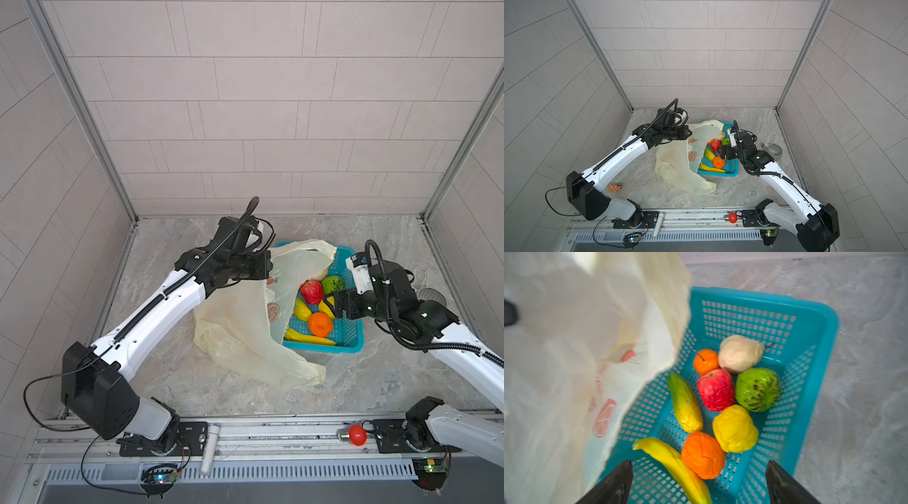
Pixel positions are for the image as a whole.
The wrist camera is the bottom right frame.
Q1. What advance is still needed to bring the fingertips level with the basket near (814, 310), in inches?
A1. approx. 6.1in

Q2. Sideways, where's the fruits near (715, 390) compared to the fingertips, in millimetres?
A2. right by 29mm

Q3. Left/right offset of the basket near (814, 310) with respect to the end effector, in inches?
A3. right by 6.4in

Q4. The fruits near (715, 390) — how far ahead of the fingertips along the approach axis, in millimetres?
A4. approx. 142mm

